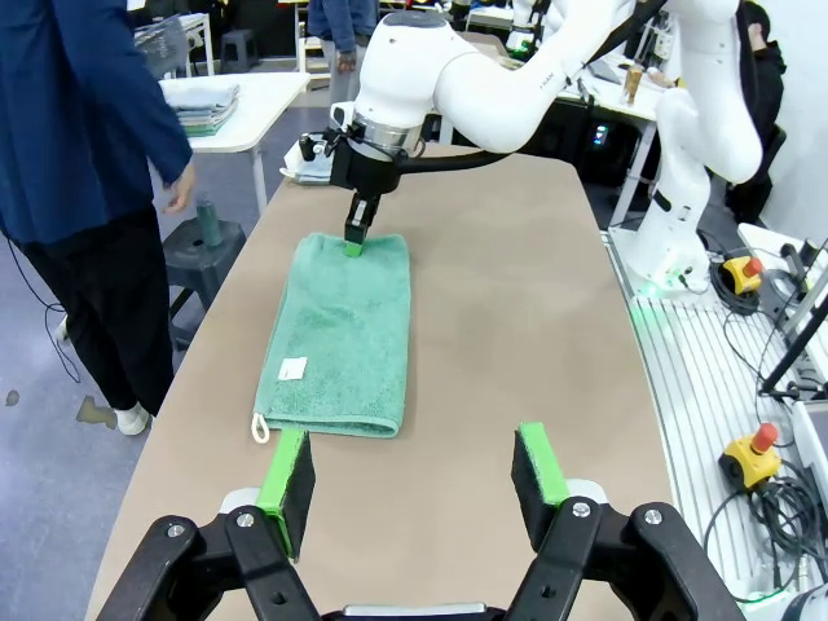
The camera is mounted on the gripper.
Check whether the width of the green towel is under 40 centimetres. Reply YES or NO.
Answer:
YES.
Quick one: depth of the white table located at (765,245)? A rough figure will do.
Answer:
Depth: 104 centimetres.
